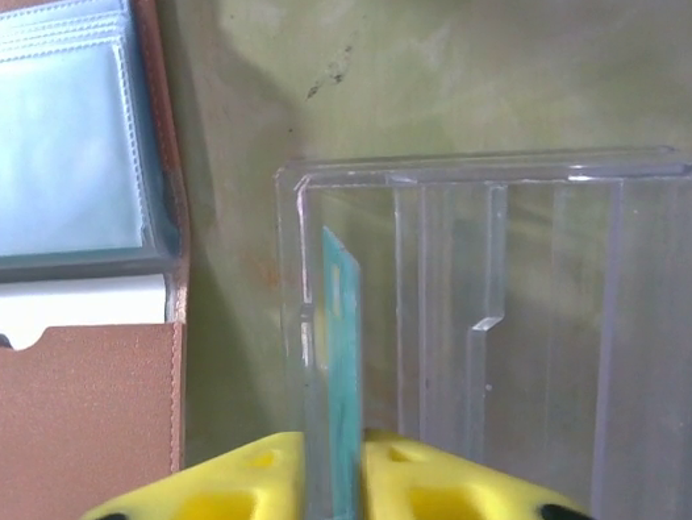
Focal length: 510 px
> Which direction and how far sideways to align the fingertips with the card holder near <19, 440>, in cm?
left 9.0 cm
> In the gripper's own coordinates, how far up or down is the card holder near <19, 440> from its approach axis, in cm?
down 3.9 cm
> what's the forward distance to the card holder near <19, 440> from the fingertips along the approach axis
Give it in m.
0.042 m
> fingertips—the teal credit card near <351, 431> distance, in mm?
14 mm
